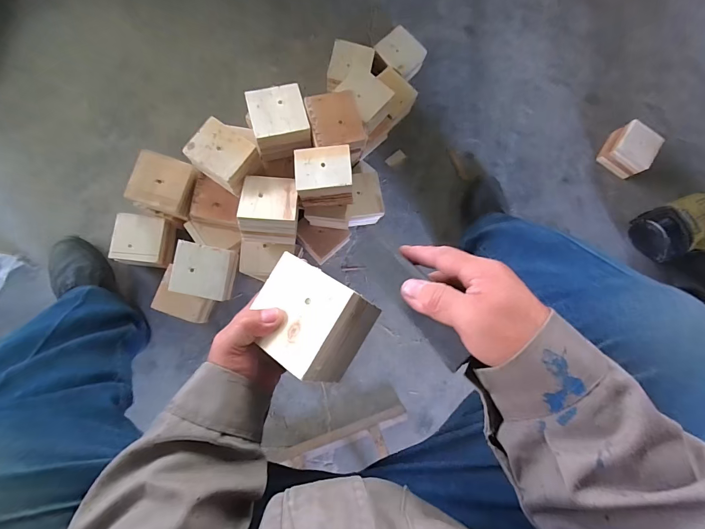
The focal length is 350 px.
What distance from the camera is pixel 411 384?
30.21 inches

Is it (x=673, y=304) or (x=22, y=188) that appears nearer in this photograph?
(x=673, y=304)

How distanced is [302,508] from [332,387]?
0.533m

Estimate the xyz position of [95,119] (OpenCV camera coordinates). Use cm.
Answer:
(-61.1, -34.5, 84.1)

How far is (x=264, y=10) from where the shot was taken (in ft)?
2.844

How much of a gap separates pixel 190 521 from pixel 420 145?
807 millimetres

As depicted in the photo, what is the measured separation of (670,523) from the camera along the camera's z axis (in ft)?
0.725

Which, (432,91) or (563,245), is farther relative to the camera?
(432,91)

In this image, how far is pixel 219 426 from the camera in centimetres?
31.2

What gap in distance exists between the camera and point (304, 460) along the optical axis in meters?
0.704

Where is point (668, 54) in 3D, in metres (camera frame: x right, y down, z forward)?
(0.829, -0.552, 0.926)

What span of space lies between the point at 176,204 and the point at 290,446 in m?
0.533

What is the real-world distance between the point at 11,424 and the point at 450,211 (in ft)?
2.684

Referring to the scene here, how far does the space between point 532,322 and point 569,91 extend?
888 millimetres

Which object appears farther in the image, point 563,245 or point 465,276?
point 563,245

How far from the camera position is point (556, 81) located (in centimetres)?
89.2

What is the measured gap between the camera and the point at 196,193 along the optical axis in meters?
0.648

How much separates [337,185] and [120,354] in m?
0.444

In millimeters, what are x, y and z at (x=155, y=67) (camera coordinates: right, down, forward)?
(-492, -492, 879)

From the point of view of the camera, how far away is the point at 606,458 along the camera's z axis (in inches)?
8.97

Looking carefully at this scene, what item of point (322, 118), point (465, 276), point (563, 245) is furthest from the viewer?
point (322, 118)

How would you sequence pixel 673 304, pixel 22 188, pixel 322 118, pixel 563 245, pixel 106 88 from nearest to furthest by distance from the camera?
pixel 673 304, pixel 563 245, pixel 322 118, pixel 22 188, pixel 106 88

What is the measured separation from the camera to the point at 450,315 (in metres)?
0.269
